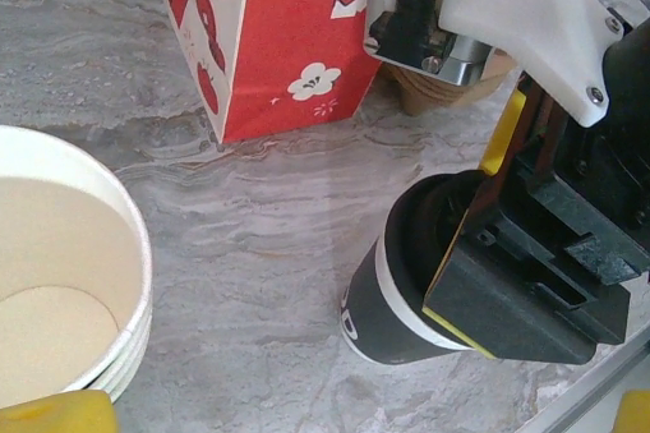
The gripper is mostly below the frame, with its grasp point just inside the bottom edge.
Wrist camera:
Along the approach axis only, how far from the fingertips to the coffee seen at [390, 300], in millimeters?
128mm
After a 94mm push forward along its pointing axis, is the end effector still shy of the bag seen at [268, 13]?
yes
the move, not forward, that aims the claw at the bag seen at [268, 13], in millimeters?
50mm to the left; 62mm up
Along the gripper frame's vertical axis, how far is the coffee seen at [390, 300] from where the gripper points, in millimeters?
58mm down
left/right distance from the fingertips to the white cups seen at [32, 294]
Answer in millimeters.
149mm to the left
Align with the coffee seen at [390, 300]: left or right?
right
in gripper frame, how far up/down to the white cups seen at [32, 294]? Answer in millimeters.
50mm down
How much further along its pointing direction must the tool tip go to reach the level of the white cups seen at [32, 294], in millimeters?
118mm
